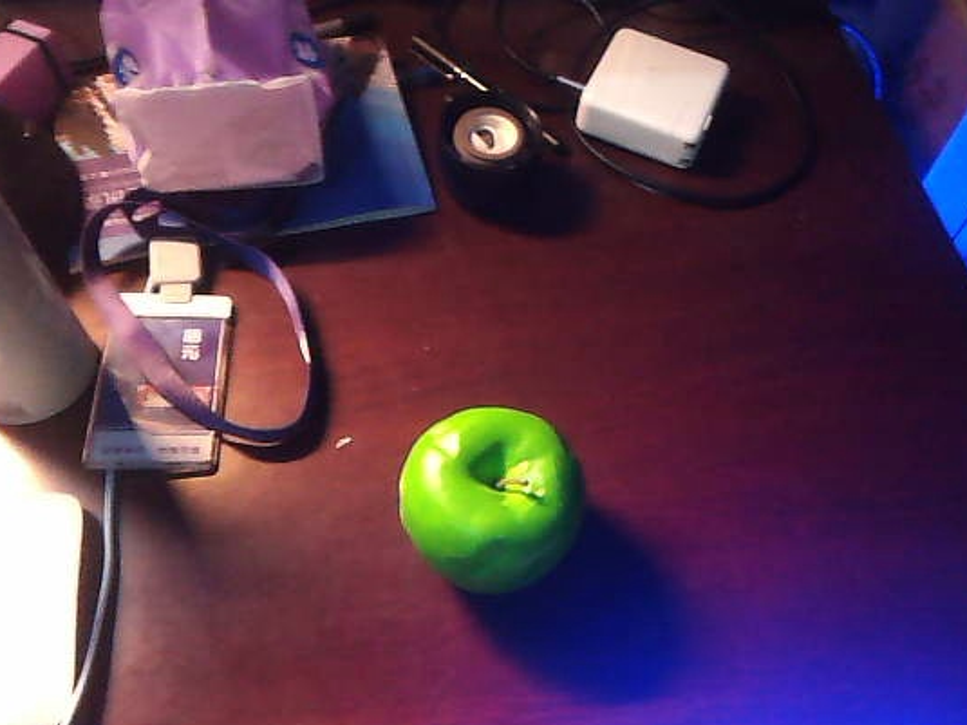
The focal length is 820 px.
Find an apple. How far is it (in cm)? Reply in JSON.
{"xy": [490, 498], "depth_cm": 33.2}
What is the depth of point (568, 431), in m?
0.431
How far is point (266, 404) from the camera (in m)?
0.429
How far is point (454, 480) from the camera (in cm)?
33.4
